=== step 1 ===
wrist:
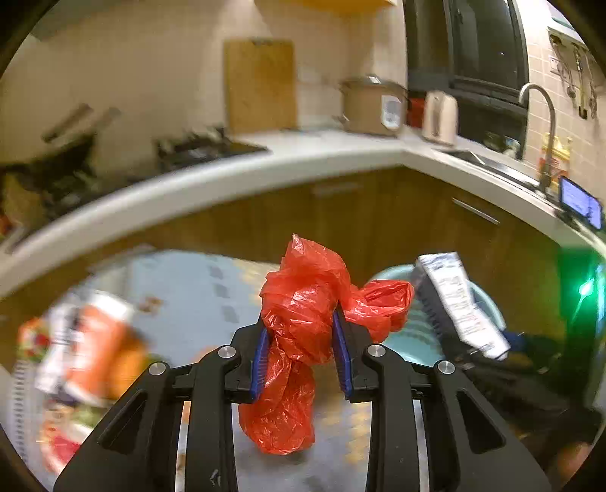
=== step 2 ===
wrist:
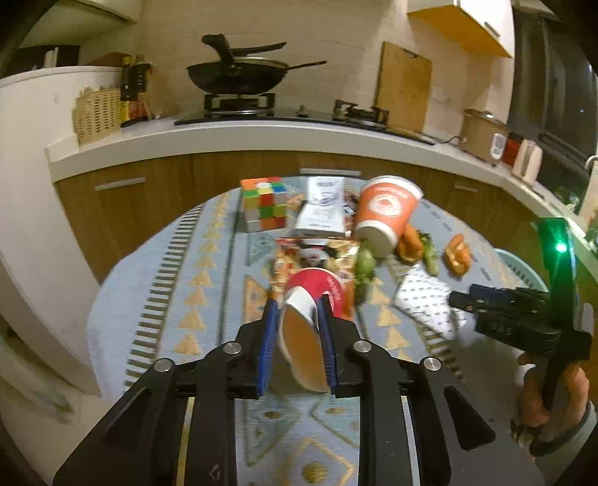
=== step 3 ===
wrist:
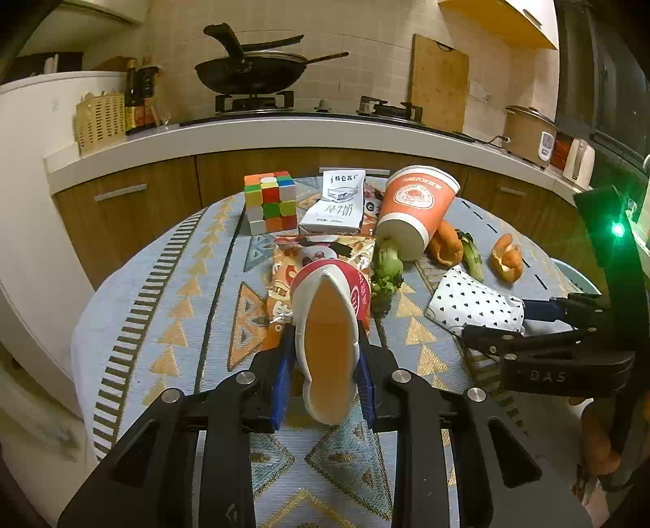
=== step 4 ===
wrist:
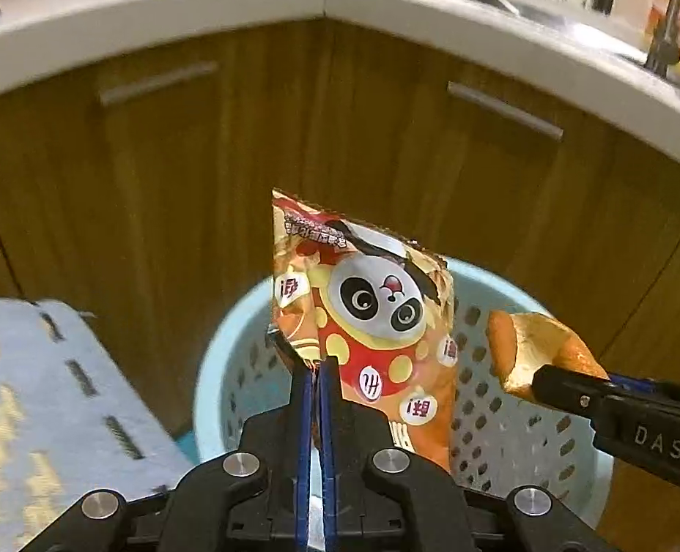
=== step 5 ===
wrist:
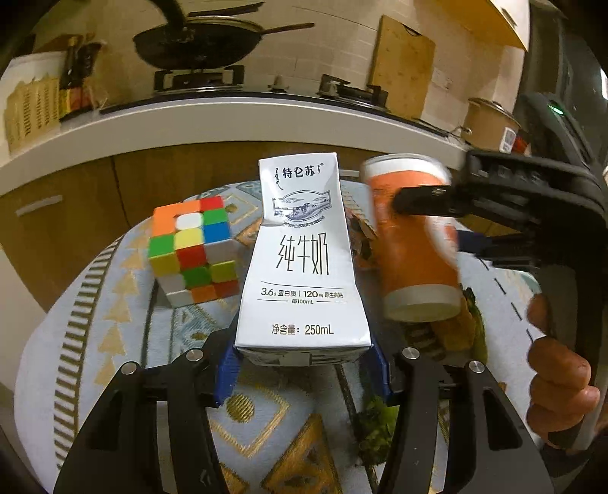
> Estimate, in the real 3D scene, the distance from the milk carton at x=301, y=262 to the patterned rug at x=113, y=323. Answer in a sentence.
I get 152 millimetres.
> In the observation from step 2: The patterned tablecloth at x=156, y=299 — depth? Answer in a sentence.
I'd say 204 millimetres.
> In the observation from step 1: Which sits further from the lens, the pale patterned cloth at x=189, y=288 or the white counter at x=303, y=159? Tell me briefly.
The white counter, by depth.
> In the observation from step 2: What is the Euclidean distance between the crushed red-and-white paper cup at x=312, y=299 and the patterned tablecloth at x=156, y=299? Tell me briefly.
Approximately 178 millimetres.
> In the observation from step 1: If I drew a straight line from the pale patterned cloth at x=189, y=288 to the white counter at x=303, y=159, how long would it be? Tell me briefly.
approx 328 millimetres
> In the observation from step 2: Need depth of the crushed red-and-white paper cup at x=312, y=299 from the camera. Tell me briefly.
Somewhere near 125 millimetres.
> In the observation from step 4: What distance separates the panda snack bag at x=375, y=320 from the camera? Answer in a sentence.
It's 152 millimetres away.
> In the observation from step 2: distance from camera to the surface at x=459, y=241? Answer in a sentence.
Its depth is about 284 millimetres.
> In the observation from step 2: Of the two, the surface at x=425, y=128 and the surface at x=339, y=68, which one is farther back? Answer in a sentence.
It would be the surface at x=425, y=128.
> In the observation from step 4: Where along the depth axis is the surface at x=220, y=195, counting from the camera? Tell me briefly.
Looks like 574 millimetres.
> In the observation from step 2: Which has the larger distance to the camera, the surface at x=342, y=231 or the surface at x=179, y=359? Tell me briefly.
The surface at x=342, y=231, I'd say.
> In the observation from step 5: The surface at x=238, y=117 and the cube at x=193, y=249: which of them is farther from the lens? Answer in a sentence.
The surface at x=238, y=117 is more distant.
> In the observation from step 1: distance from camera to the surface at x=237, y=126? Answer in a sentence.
It's 833 millimetres away.
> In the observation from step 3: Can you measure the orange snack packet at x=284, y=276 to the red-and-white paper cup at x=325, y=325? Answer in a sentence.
It comes to 95 millimetres.
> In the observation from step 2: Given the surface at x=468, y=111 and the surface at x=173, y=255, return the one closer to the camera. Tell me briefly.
The surface at x=173, y=255.
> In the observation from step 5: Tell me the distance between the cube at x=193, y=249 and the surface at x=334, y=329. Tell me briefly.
About 91 millimetres.
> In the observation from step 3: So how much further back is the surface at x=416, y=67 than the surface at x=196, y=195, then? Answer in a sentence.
The surface at x=416, y=67 is 334 millimetres farther back.
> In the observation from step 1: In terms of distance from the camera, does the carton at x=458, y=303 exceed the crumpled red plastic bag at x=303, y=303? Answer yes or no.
Yes
